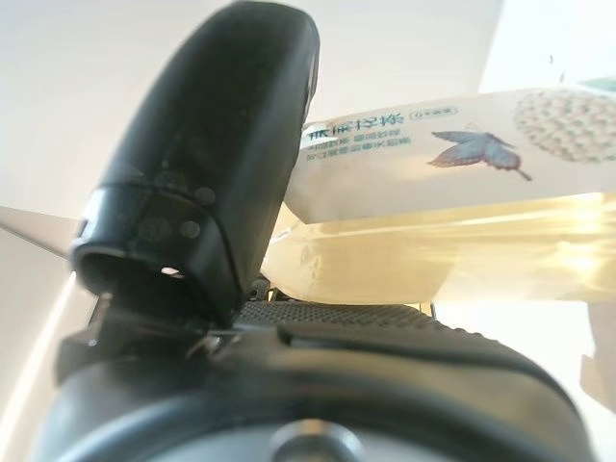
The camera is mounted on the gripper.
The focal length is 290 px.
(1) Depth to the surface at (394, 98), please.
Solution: 26.0 centimetres or so.
